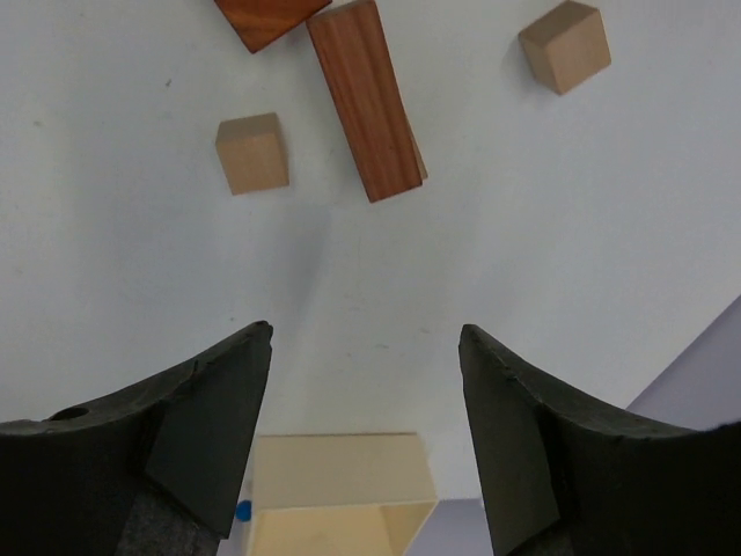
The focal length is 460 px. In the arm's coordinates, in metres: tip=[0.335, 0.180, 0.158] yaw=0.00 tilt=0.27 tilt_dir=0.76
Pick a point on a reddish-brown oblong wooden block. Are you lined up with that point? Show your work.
Reddish-brown oblong wooden block: pixel (349, 37)
Spot straight below the gripper: (322, 147)
Offset right in the picture ~ 0.012 m
Offset up in the picture ~ 0.066 m
Picture right, in the arm's axes = (cos(yaw), sin(yaw)) = (cos(0.00), sin(0.00)) = (1.000, 0.000)
Picture up, in the arm's axes = (-sin(yaw), cos(yaw)) = (0.000, 1.000)
Move = offset right * picture right + offset up * picture up = 0.012 * (1.000, 0.000) + 0.066 * (0.000, 1.000) = (0.012, 0.066) m
Goal = tip + move = (0.335, 0.180) + (0.012, 0.066) = (0.347, 0.246) m
Length of the move = sqrt(0.012**2 + 0.066**2) = 0.067 m
Lined up (within 0.02 m)? 0.067 >= 0.02, so no
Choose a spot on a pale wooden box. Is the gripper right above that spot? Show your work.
Pale wooden box: pixel (353, 495)
Spot straight below the gripper: (322, 147)
Offset right in the picture ~ -0.004 m
Offset up in the picture ~ -0.293 m
Picture right, in the arm's axes = (cos(yaw), sin(yaw)) = (cos(0.00), sin(0.00)) = (1.000, 0.000)
Picture up, in the arm's axes = (-sin(yaw), cos(yaw)) = (0.000, 1.000)
Move = offset right * picture right + offset up * picture up = -0.004 * (1.000, 0.000) + (-0.293) * (0.000, 1.000) = (-0.004, -0.293) m
Goal = tip + move = (0.335, 0.180) + (-0.004, -0.293) = (0.331, -0.113) m
Length of the move = sqrt((-0.004)**2 + (-0.293)**2) = 0.293 m
Lined up (within 0.02 m)? 0.293 >= 0.02, so no
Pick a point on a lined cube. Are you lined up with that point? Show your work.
Lined cube: pixel (564, 45)
Spot straight below the gripper: (322, 147)
Offset right in the picture ~ 0.118 m
Offset up in the picture ~ 0.055 m
Picture right, in the arm's axes = (cos(yaw), sin(yaw)) = (cos(0.00), sin(0.00)) = (1.000, 0.000)
Picture up, in the arm's axes = (-sin(yaw), cos(yaw)) = (0.000, 1.000)
Move = offset right * picture right + offset up * picture up = 0.118 * (1.000, 0.000) + 0.055 * (0.000, 1.000) = (0.118, 0.055) m
Goal = tip + move = (0.335, 0.180) + (0.118, 0.055) = (0.453, 0.235) m
Length of the move = sqrt(0.118**2 + 0.055**2) = 0.130 m
Lined up (within 0.02 m)? 0.130 >= 0.02, so no
